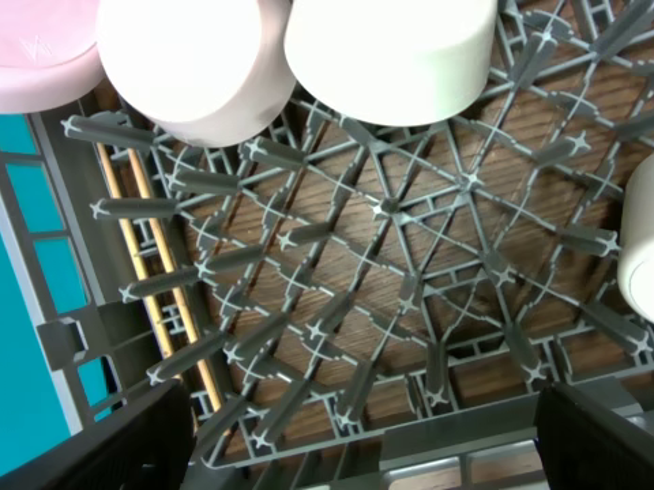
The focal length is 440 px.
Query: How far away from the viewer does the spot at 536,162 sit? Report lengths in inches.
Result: 10.8in
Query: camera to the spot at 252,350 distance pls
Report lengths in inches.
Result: 10.8in
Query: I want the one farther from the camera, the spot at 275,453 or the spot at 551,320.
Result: the spot at 275,453
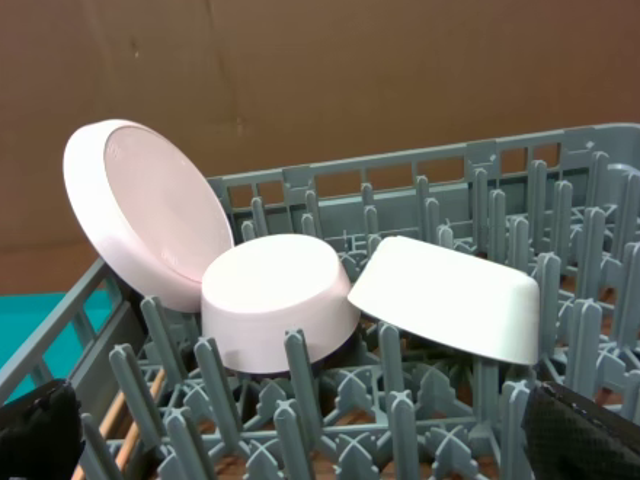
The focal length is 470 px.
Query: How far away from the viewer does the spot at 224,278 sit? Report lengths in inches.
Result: 13.0in
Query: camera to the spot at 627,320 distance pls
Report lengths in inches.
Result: 12.5in
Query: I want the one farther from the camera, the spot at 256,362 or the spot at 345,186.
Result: the spot at 345,186
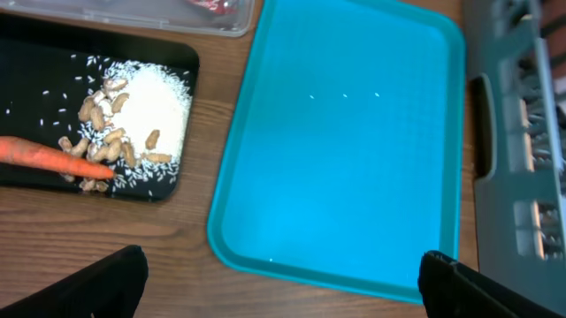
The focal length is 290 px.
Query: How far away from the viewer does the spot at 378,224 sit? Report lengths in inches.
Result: 14.0in
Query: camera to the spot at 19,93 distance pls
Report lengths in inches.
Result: 12.9in
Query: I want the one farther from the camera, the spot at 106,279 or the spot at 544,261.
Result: the spot at 544,261
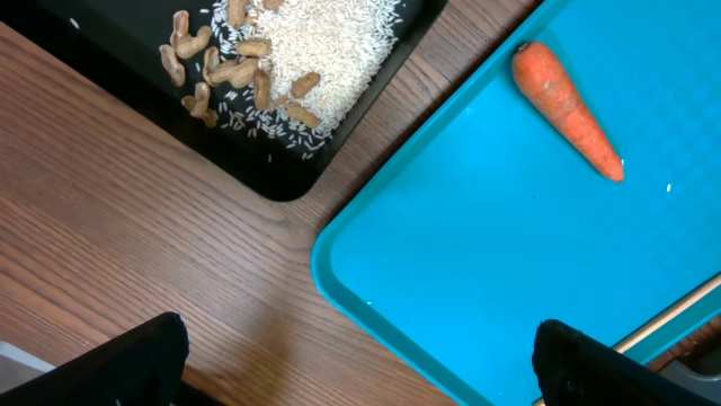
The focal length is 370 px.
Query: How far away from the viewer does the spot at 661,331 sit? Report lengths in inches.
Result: 12.9in
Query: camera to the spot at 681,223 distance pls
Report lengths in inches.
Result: 11.8in
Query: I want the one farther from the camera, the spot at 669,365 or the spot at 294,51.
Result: the spot at 669,365
